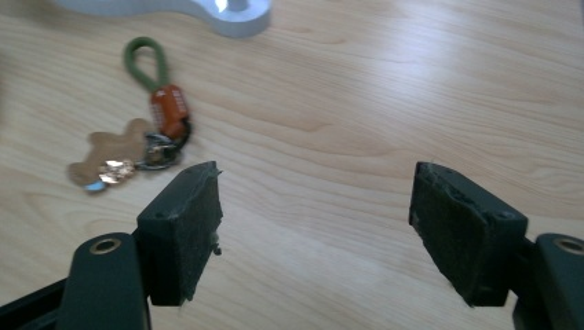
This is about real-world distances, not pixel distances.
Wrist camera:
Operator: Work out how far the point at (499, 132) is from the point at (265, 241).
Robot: roughly 192 mm
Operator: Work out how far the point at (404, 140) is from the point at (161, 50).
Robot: roughly 201 mm
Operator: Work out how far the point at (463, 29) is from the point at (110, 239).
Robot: roughly 335 mm
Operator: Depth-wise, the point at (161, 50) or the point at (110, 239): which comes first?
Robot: the point at (110, 239)
